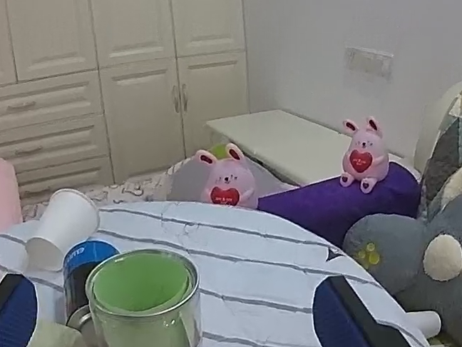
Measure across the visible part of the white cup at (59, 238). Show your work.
Actual size ≈ 10.4 cm
Opposite edges: (43, 269), (84, 194)
Size in the image = sqrt((84 - 43)^2 + (269 - 194)^2) = 85 px
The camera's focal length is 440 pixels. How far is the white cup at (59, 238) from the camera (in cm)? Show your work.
Distance = focal length * actual size / size in the image = 440 * 10.4 / 85 = 53.8 cm
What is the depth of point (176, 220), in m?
0.592
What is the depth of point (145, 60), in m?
2.119
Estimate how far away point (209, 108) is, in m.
2.298
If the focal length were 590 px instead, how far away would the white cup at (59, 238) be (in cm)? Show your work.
Distance = focal length * actual size / size in the image = 590 * 10.4 / 85 = 72.2 cm
